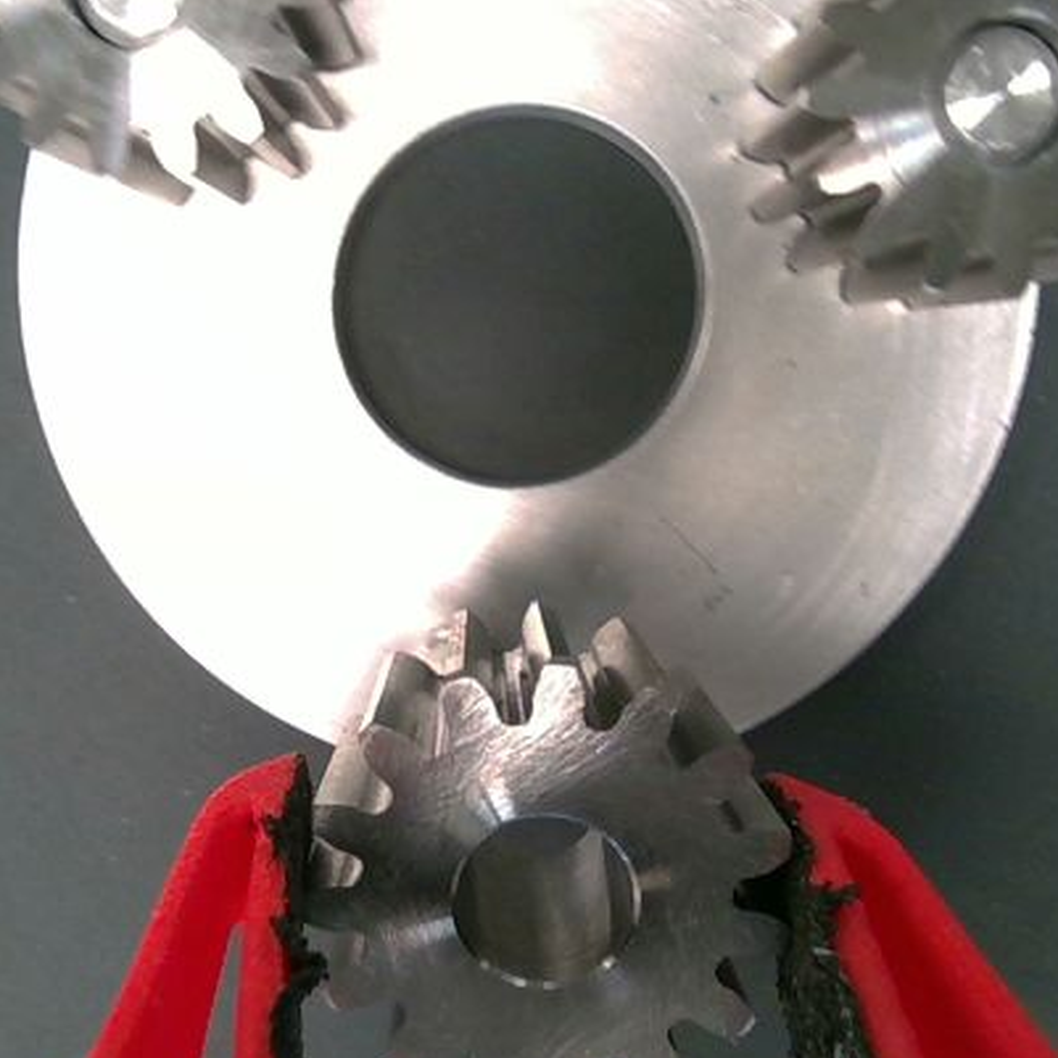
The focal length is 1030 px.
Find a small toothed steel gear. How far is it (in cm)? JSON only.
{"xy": [162, 48], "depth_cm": 10.9}
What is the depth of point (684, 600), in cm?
14.4
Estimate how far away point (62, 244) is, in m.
0.139
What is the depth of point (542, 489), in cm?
14.3
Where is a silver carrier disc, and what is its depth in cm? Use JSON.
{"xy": [806, 476], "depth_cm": 14.0}
